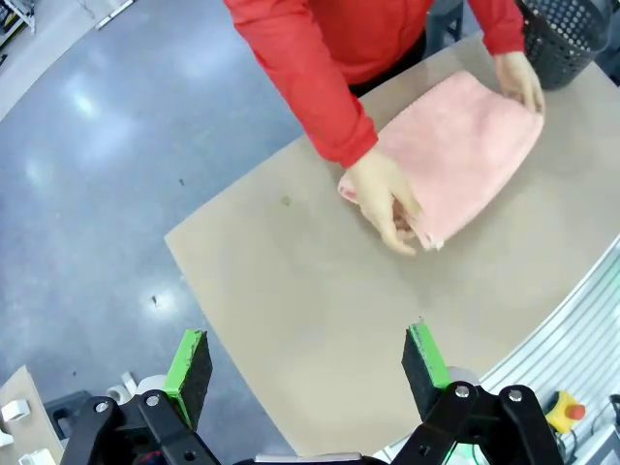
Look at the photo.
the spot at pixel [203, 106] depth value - 1.841 m
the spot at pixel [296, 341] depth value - 0.628 m
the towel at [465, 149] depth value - 0.599 m
